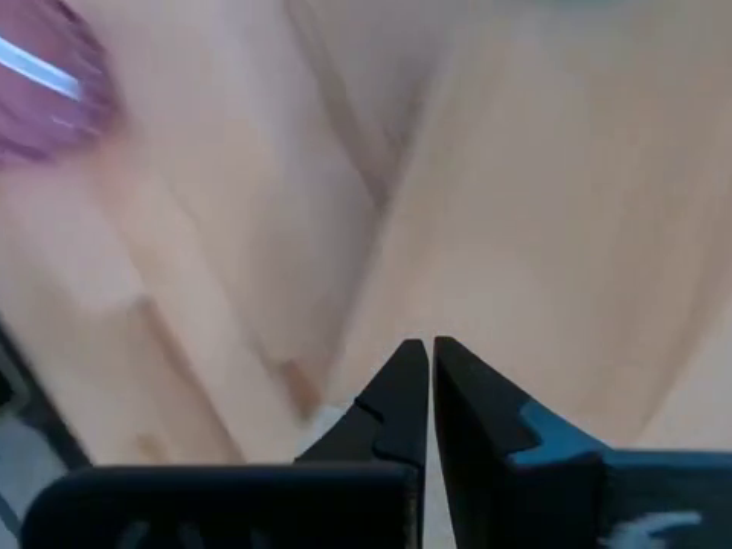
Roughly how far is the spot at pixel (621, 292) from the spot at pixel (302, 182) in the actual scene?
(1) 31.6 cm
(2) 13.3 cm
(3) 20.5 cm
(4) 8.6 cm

(2)

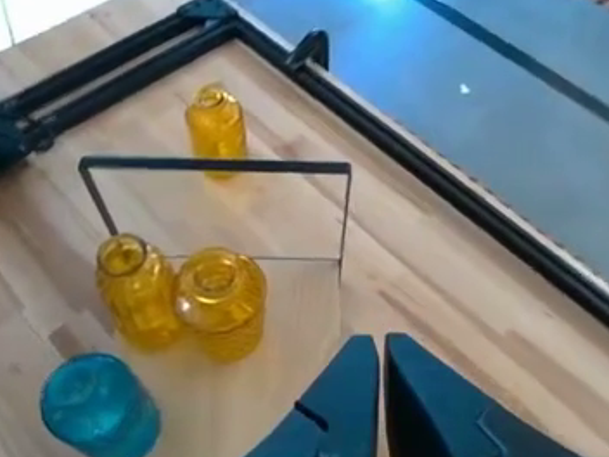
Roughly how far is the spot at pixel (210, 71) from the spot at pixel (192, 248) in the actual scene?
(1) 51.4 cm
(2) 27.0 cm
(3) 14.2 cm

(2)

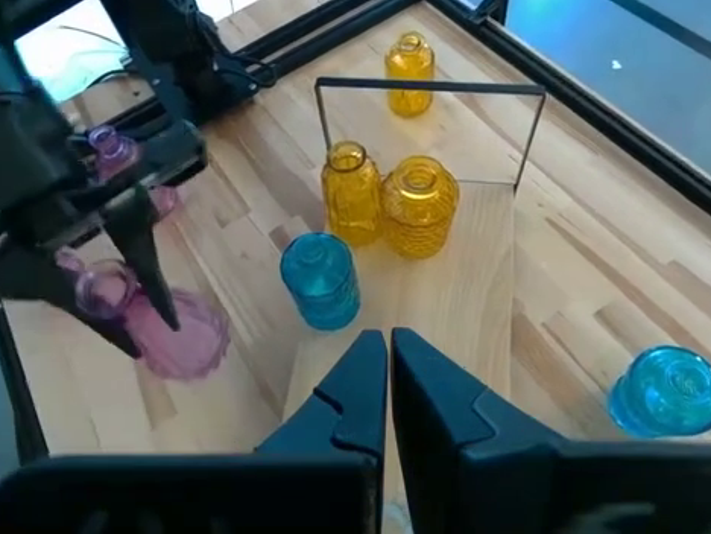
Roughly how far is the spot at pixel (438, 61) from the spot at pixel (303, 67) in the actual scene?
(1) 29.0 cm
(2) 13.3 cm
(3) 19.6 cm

(3)

